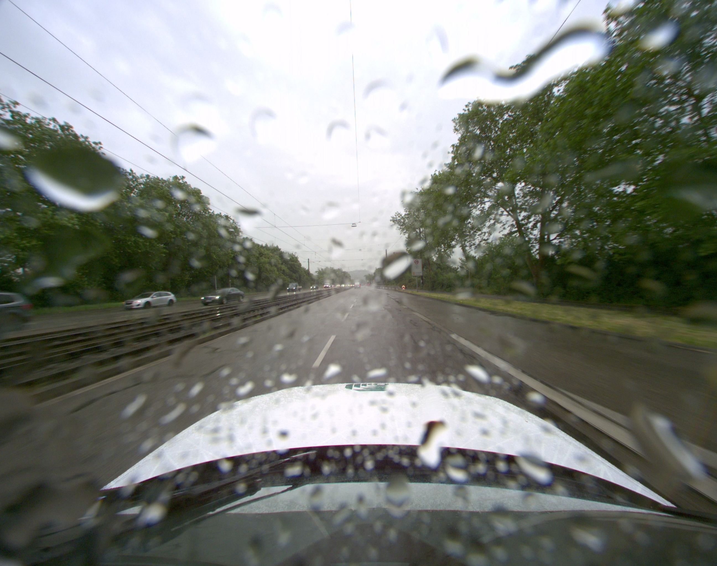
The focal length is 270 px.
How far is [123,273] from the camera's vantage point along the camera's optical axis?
36.5 metres

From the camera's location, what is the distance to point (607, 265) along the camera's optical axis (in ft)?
54.4

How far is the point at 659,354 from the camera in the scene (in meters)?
5.64

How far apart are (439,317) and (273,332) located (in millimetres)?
6958

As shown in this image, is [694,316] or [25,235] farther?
[25,235]

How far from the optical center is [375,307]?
16701 mm

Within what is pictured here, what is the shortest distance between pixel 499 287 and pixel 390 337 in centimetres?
2339

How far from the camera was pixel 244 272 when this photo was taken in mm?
53386

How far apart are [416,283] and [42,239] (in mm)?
49259

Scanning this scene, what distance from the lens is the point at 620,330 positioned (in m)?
7.81

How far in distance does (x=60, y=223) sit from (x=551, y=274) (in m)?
36.9

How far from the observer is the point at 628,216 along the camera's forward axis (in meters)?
12.0

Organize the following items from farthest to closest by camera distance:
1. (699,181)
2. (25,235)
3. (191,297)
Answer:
(191,297), (25,235), (699,181)

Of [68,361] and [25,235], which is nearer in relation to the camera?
[68,361]

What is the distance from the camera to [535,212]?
19839 millimetres

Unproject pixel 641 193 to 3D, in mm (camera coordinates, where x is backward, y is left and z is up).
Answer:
(-10272, -10636, 3311)

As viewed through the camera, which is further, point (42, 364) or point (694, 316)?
point (694, 316)

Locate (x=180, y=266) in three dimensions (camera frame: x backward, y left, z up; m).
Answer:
(-40.02, 27.31, 2.29)

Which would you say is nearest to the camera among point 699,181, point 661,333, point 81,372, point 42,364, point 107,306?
point 81,372

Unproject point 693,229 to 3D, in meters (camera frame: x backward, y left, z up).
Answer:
(-10.05, -12.37, 1.91)

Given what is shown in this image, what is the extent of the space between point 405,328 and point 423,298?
17383 millimetres

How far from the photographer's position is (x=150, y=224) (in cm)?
2759

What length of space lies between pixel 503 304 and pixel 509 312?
4.05 m
